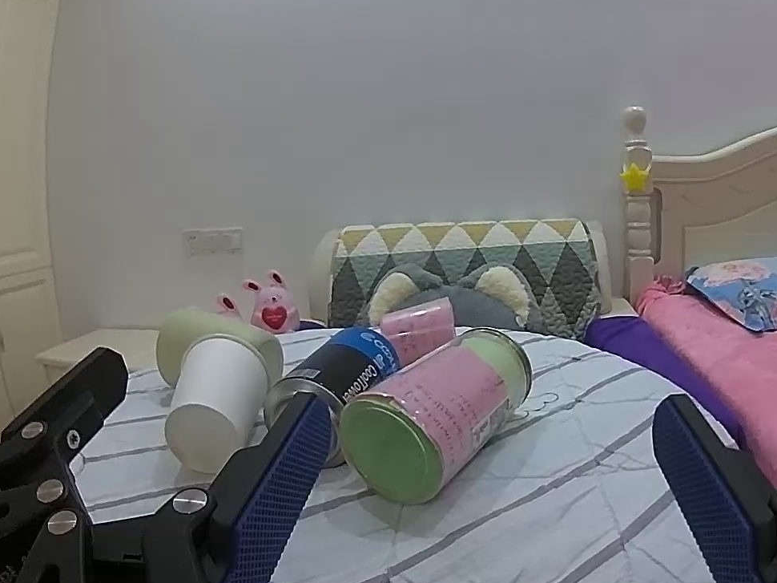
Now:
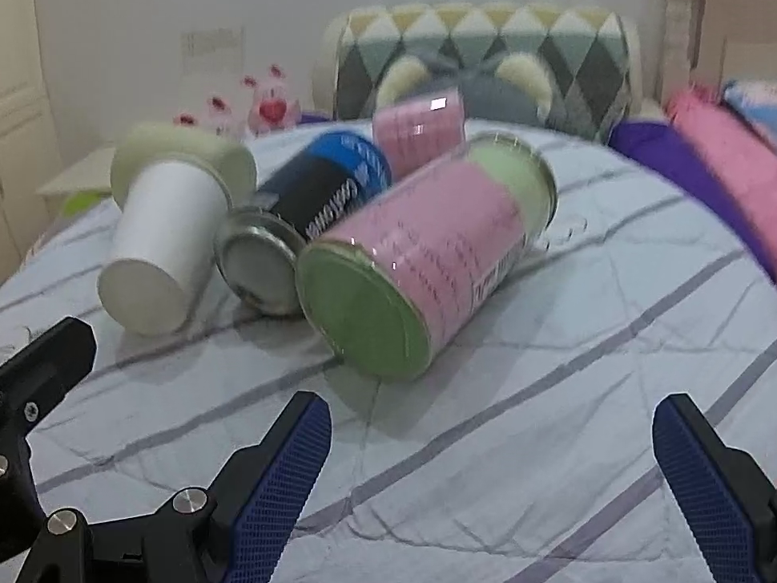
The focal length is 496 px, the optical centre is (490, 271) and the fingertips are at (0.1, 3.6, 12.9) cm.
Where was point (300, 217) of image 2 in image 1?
[337, 387]
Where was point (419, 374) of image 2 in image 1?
[433, 496]
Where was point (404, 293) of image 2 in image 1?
[426, 431]
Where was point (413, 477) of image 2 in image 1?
[435, 558]
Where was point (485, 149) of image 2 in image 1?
[474, 338]
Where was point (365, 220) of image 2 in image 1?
[391, 384]
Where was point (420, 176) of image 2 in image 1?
[426, 358]
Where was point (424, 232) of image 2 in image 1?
[435, 392]
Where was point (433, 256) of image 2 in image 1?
[443, 407]
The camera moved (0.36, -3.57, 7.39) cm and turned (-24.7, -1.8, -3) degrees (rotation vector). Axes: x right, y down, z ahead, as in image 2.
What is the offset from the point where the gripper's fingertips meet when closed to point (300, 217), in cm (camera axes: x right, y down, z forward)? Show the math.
Match in image 1: (337, 387)
Lens distortion: too large to triangulate
Depth by eye ≈ 21.5 cm
Right of the camera ≈ -8.7 cm
Down from the camera ≈ -2.5 cm
Offset = (right, down, depth) - fingertips = (-8.7, -2.5, 21.5) - (0.1, 3.6, 12.9) = (-8.8, -6.1, 8.6) cm
Between the fingers? no
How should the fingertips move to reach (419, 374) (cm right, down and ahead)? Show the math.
Match in image 1: (433, 496)
Lens distortion: too large to triangulate
Depth by eye ≈ 18.5 cm
Right of the camera = (x - centre x) * depth / focal length = (419 - 490) * 18.5 / 496 = -2.6 cm
Down from the camera = (y - centre y) * depth / focal length = (374 - 271) * 18.5 / 496 = 3.8 cm
Offset = (right, down, depth) - fingertips = (-2.6, 3.8, 18.5) - (0.1, 3.6, 12.9) = (-2.7, 0.2, 5.6) cm
Between the fingers? no
